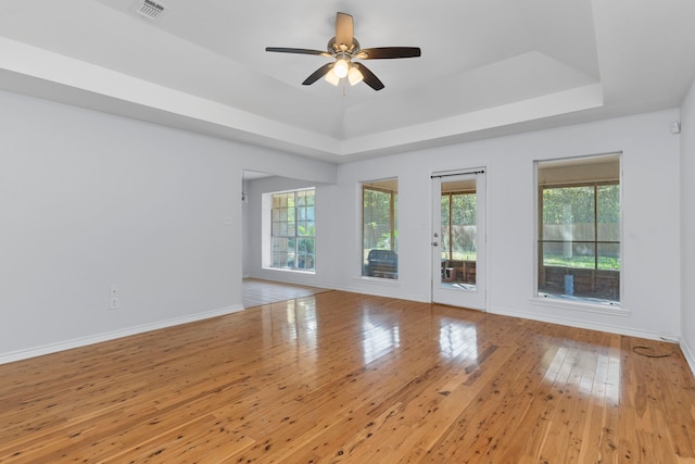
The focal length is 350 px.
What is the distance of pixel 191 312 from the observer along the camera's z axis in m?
4.42

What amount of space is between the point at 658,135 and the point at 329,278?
5.21m

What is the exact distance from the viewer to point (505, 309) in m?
4.68

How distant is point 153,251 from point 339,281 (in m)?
3.44

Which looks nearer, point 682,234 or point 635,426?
point 635,426

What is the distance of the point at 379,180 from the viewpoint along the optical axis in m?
6.18

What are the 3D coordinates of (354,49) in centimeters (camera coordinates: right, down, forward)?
(6, -150, 286)

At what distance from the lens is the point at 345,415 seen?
2154mm

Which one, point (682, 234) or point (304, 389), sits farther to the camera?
point (682, 234)

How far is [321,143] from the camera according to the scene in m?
5.59

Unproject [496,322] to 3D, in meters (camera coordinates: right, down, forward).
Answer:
(1.85, 1.12, 4.31)

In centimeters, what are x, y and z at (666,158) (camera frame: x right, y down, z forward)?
(334, -77, 363)

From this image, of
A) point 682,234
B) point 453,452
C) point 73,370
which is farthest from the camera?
point 682,234

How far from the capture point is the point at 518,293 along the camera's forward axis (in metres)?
4.58

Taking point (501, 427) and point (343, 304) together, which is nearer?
point (501, 427)

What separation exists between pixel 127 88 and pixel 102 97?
0.78 feet

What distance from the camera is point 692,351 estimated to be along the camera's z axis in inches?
113

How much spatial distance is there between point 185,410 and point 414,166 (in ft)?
15.0

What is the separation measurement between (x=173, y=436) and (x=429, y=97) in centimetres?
423

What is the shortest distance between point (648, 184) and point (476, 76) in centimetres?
217

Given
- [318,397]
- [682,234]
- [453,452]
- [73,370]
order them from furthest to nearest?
1. [682,234]
2. [73,370]
3. [318,397]
4. [453,452]

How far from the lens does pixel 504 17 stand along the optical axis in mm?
2793

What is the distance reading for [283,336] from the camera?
3768mm
